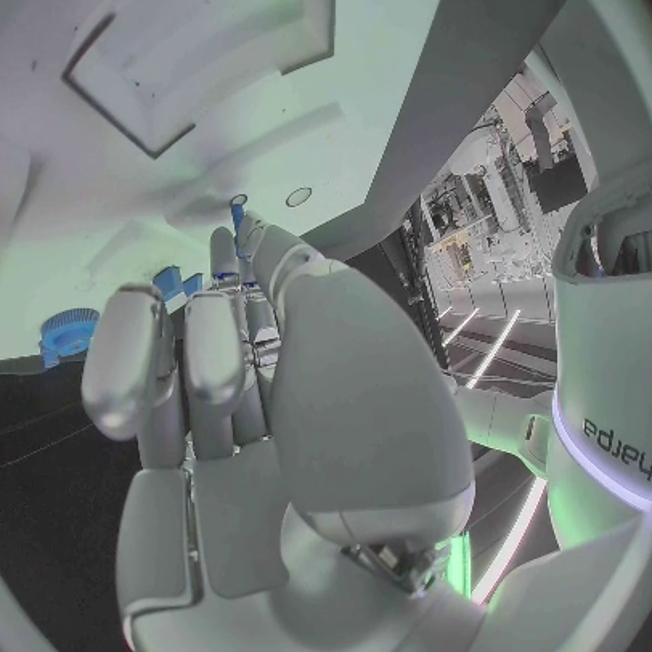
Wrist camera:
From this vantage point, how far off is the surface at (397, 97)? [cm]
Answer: From where the picture was taken, the surface at (397, 97) is about 10.2 centimetres away.
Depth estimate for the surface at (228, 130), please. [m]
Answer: In this image, the depth of the surface at (228, 130) is roughly 0.073 metres.
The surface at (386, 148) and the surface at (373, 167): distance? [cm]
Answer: The surface at (386, 148) and the surface at (373, 167) sit about 2.4 centimetres from each other.
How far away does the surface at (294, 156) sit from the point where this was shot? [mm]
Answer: The z-distance from the camera to the surface at (294, 156) is 113 millimetres.
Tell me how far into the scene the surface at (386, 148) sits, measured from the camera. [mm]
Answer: From where the picture was taken, the surface at (386, 148) is about 157 millimetres away.
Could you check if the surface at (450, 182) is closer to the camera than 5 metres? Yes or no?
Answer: yes
